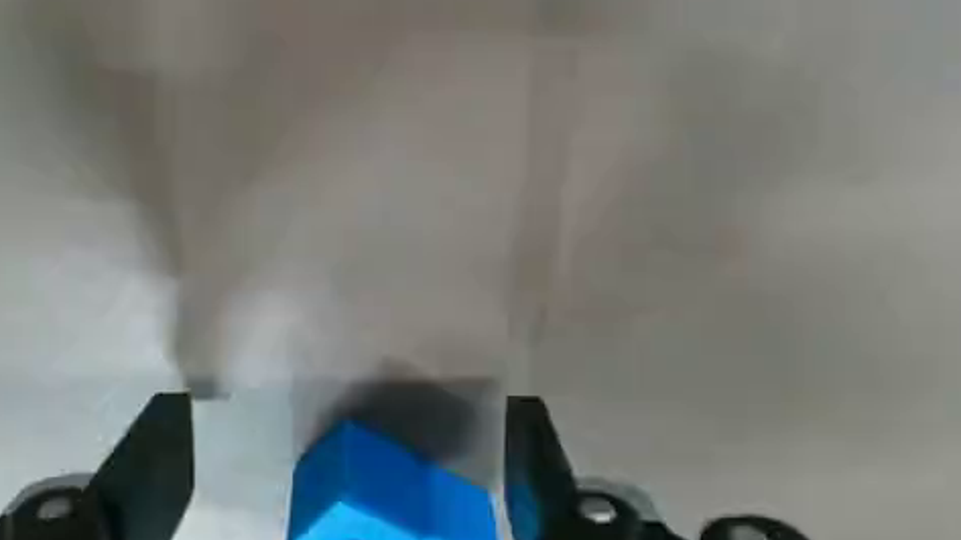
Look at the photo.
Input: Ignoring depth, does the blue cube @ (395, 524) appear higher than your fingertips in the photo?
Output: no
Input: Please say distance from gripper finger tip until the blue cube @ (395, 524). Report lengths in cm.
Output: 2 cm
